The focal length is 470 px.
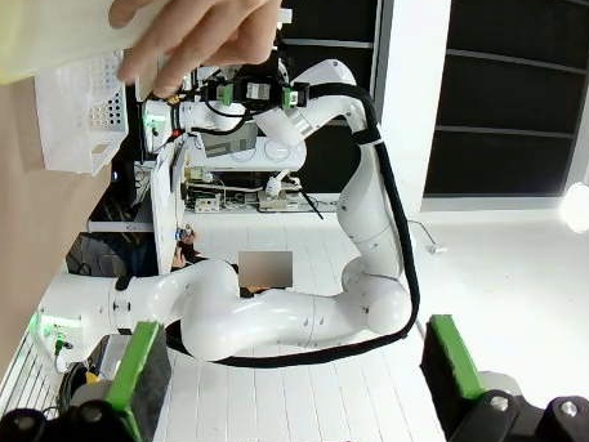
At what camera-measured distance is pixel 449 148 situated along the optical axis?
5.131m

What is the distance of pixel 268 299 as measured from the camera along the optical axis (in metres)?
0.871

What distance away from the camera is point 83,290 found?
0.827 metres

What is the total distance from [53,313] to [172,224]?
1573 millimetres

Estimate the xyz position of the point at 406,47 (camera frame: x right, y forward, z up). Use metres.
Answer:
(1.153, 4.458, 1.777)

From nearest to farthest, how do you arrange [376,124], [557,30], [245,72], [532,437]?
[532,437], [245,72], [376,124], [557,30]

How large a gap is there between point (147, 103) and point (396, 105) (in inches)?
137.43

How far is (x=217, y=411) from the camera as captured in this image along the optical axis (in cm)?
295.0

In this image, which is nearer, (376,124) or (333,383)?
(376,124)

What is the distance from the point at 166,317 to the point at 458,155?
4.915 meters

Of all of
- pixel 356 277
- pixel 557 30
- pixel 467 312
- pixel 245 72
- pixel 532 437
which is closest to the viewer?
pixel 532 437

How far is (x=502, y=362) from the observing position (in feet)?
10.624

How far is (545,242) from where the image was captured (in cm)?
476.9

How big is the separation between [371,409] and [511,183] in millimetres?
3675

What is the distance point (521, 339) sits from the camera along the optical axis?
344.9cm

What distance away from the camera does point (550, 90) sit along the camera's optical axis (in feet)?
15.682

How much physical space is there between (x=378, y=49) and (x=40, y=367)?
4.694 meters

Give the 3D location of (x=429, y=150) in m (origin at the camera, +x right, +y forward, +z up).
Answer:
(1.538, 5.102, 0.797)

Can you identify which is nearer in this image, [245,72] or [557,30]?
[245,72]

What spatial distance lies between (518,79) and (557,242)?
1924 millimetres

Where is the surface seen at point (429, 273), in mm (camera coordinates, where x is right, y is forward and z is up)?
(1290, 4314, -512)

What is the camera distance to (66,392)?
87.0 centimetres
